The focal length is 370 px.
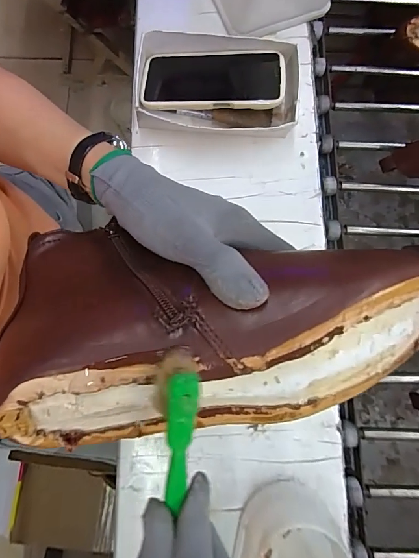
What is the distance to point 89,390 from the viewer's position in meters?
0.188

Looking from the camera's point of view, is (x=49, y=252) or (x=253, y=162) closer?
(x=49, y=252)

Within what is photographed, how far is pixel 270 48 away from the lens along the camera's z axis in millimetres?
385

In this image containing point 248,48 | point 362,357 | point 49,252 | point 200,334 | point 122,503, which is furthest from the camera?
point 122,503

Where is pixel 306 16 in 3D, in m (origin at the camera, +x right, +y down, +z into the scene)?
(0.130, -0.349, 0.422)

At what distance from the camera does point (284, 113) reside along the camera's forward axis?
1.431 feet

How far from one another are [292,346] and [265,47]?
358 mm

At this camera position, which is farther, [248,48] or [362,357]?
[248,48]

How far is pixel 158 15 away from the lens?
415 mm

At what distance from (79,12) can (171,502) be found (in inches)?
41.44

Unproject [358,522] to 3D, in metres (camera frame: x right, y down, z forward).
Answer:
(0.161, 0.253, 0.514)

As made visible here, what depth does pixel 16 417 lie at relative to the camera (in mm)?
187

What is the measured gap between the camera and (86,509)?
978 mm

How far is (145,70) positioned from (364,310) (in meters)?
0.393

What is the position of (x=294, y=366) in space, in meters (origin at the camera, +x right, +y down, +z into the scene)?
(0.041, 0.039, 0.208)

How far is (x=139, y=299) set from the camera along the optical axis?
20.2 cm

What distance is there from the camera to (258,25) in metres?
0.411

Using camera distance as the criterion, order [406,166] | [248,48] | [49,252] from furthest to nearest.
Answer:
[406,166] → [248,48] → [49,252]

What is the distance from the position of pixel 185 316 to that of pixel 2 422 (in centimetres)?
9.6

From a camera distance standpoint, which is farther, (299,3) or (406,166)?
(406,166)

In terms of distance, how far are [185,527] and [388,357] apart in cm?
13.8

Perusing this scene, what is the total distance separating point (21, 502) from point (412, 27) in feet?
3.918

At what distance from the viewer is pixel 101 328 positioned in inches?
7.61
